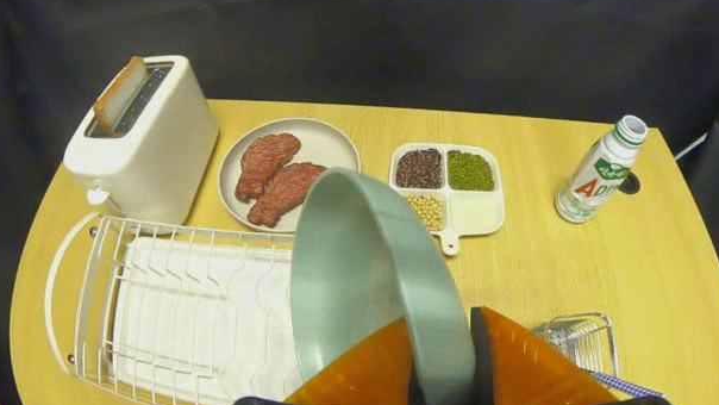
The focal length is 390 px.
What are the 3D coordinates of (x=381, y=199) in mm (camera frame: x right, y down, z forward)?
(8, -1, 144)

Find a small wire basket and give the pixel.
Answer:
(583,342)

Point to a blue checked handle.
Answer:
(630, 388)

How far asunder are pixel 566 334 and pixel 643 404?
372 mm

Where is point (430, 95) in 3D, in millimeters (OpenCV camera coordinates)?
(130, -233, 709)

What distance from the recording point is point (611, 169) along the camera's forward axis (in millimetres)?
386

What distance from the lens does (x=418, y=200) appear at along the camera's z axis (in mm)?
518

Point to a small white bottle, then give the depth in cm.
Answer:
(600, 169), 39.7 cm

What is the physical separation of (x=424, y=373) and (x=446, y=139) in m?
0.549

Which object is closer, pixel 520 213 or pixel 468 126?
pixel 520 213

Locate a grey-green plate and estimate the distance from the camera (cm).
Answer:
[369,276], 23.0 cm

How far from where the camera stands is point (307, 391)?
0.096 meters

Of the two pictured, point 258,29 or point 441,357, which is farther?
point 258,29

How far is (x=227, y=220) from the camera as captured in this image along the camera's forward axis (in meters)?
0.528

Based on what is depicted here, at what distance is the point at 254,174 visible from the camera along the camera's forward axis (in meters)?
0.544

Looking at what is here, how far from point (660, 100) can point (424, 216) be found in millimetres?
652

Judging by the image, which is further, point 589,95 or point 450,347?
point 589,95

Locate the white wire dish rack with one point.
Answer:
(158, 312)

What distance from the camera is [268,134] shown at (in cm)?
59.5

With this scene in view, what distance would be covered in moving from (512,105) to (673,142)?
506 mm

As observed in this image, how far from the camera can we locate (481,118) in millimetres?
635

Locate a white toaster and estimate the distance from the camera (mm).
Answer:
(142, 139), 401 mm

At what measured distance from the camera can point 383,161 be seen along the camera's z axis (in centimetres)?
57.9
